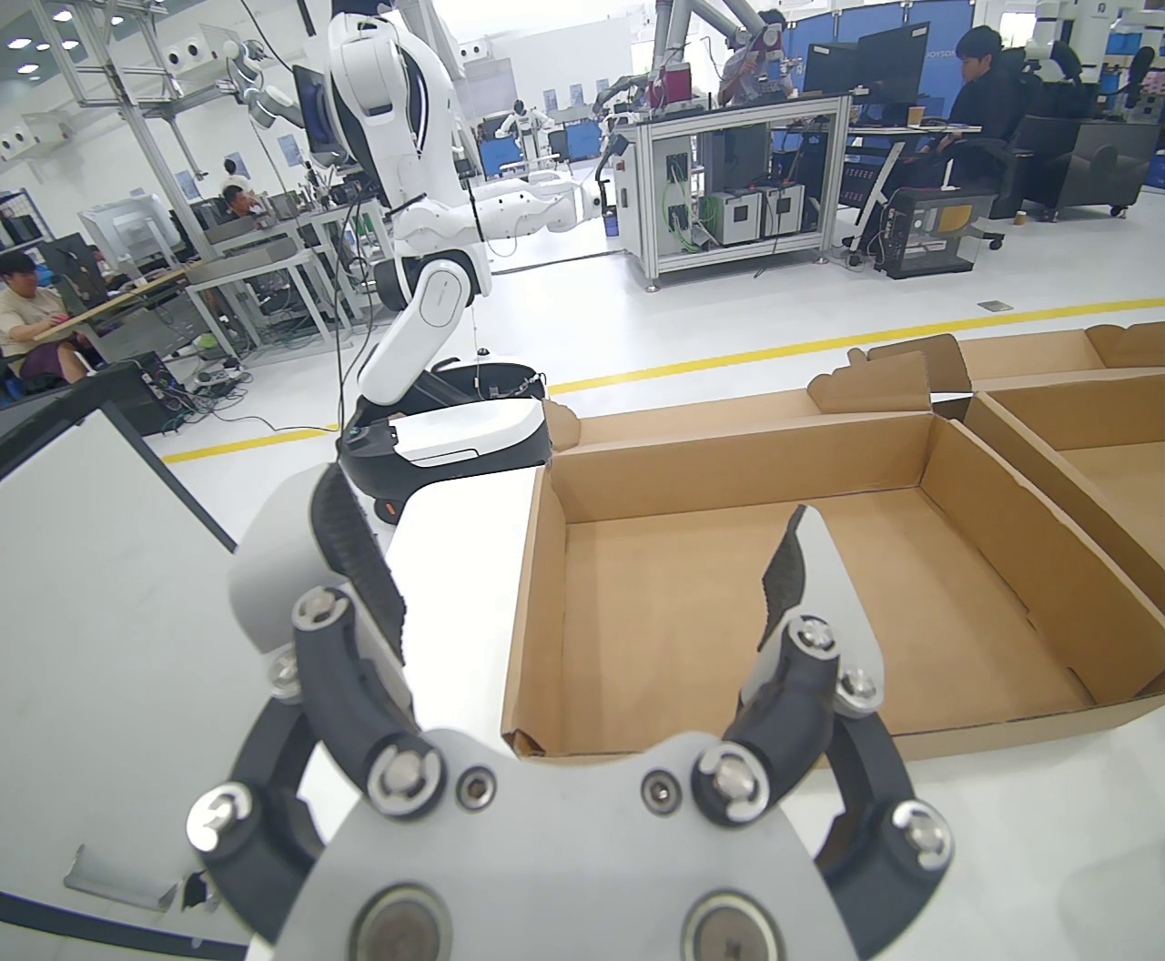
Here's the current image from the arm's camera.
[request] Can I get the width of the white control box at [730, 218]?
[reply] 36.8 centimeters
